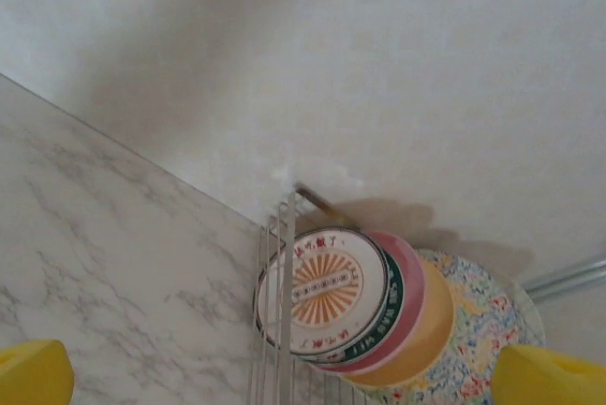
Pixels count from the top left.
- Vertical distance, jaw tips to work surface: 333 millimeters
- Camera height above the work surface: 401 millimeters
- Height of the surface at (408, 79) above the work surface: 305 millimeters
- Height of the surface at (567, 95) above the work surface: 415 millimeters
